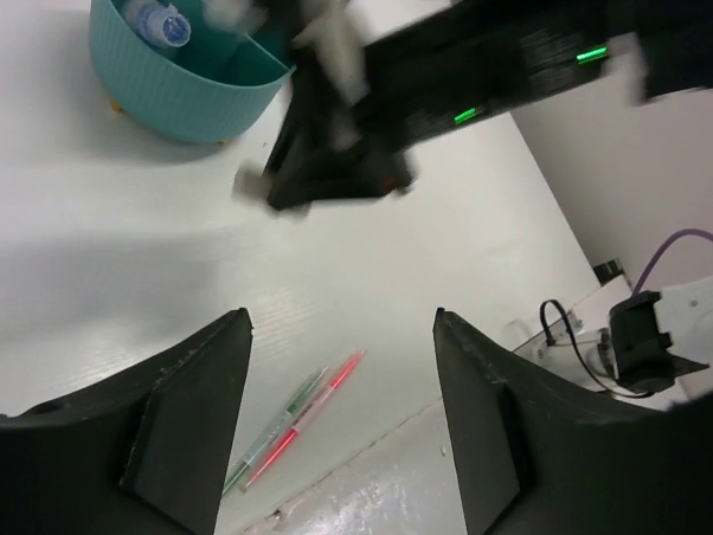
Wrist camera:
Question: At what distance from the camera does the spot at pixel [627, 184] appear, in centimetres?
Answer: Close to 74.0 centimetres.

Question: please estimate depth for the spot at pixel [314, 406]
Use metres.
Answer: Estimated at 0.366 metres.

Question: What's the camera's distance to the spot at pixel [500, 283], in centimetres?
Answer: Close to 55.9 centimetres.

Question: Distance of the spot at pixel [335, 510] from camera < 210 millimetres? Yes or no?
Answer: No

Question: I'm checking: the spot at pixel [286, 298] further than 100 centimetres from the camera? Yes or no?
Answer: No

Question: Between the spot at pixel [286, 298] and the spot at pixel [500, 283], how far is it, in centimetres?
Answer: roughly 28.8 centimetres

